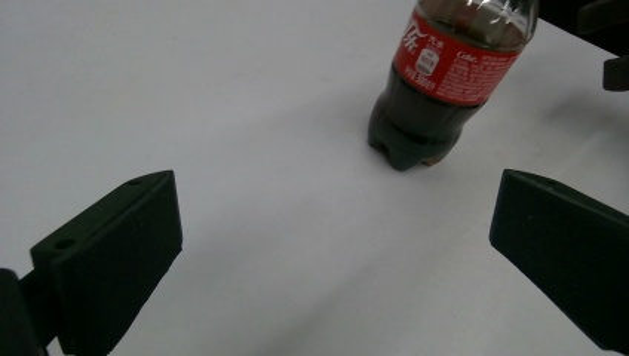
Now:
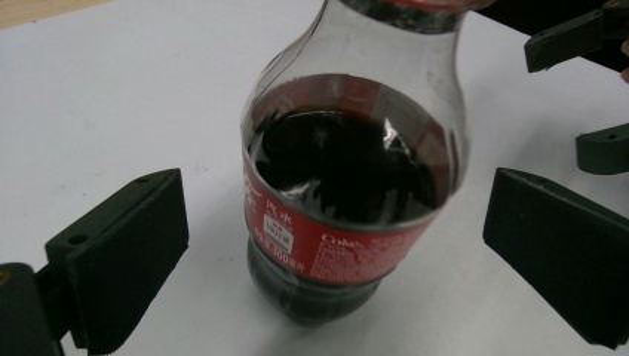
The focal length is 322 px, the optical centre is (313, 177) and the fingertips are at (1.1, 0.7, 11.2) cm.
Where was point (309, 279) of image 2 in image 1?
[433, 98]
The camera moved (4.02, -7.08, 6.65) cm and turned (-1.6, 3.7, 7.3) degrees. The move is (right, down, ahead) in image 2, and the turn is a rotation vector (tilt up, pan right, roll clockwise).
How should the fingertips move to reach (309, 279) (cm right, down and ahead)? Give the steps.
In image 1: (433, 98)
Lens distortion: small
Corrected for the turn = (433, 98) rotated by (1.6, -3.7, -7.3) degrees = (399, 77)
Disparity in y = 77 - 279 = -202 px
Pixels from centre = 77 - 177 = -100 px
Depth = (focal length * move down - pixels from centre * move ahead) / disparity = (322 * (-7.08) - (-100) * 6.65) / (-202) = (-2279.76 - (-665)) / (-202) = -1614.76 / (-202) = 8.0 cm
Right of the camera = (x - centre x) * depth / focal length = (309 - 313) * 8.0 / 322 = -0.1 cm
Down from the camera = (y - centre y) * depth / focal length = (279 - 177) * 8.0 / 322 = 2.5 cm
Offset = (right, down, depth) - fingertips = (-0.1, 2.5, 8.0) - (1.1, 0.7, 11.2) = (-1.2, 1.8, -3.2) cm
Between the fingers? maybe
